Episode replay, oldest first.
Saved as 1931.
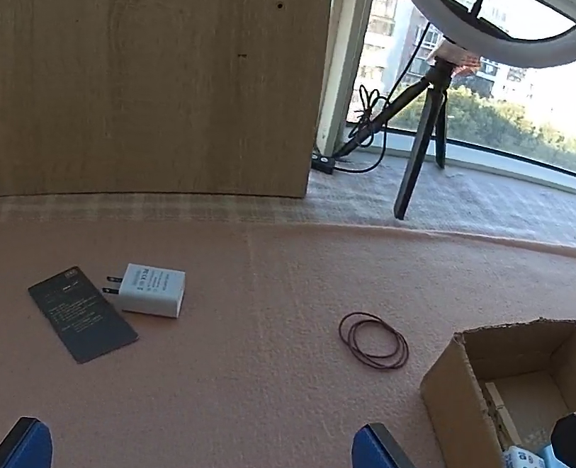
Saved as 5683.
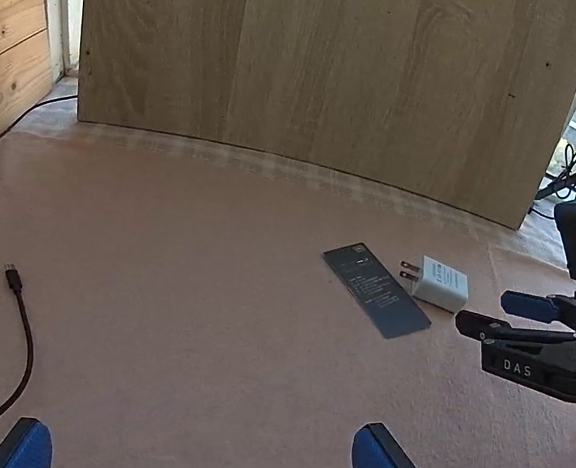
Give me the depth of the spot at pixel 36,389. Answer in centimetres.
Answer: 22.1
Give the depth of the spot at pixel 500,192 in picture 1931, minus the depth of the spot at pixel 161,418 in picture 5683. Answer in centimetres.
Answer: 40.7
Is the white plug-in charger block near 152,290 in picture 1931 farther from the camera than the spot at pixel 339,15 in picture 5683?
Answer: no
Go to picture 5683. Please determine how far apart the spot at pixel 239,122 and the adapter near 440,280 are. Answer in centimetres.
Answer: 26.2
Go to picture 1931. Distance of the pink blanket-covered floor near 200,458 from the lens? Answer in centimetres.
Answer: 24.2
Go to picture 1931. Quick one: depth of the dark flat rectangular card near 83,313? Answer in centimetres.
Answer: 30.9
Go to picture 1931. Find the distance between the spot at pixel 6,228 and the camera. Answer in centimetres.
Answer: 36.9
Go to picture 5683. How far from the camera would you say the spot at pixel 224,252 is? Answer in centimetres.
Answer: 34.7
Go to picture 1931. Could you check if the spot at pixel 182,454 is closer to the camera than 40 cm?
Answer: yes
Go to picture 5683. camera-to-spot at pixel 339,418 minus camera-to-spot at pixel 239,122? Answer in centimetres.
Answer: -19.9
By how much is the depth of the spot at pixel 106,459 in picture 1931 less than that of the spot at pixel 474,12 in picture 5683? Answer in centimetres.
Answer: 16.3
